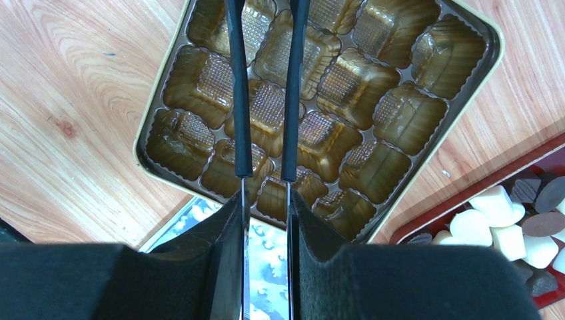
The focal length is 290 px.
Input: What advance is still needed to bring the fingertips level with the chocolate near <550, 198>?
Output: 5.4 cm
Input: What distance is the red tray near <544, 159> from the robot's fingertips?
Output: 25.6 cm
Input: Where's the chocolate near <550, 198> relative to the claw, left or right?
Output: Right
